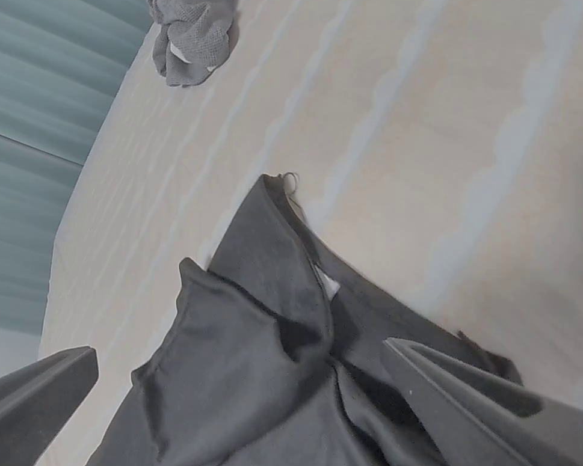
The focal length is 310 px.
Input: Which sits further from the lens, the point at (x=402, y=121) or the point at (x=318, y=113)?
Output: The point at (x=318, y=113)
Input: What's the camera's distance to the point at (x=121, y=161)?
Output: 0.572 metres
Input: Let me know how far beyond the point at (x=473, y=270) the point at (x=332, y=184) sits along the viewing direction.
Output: 0.061 metres
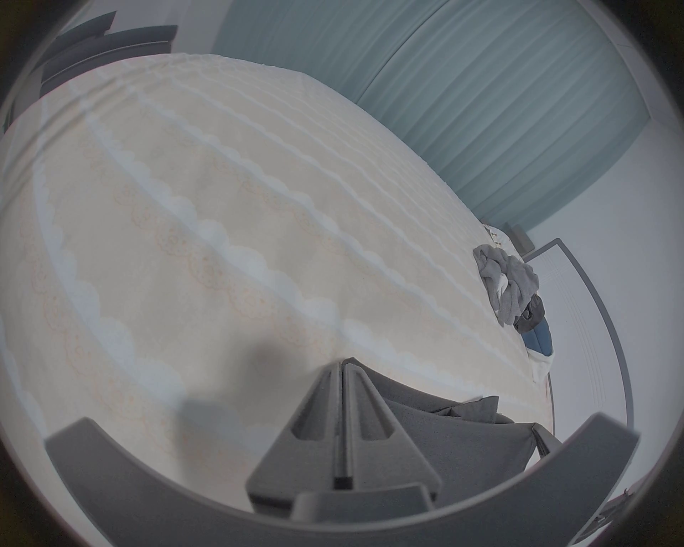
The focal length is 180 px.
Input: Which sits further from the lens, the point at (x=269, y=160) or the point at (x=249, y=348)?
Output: The point at (x=269, y=160)
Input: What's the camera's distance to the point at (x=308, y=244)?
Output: 0.137 metres
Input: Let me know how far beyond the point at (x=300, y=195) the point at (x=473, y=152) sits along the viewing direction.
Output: 0.824 metres
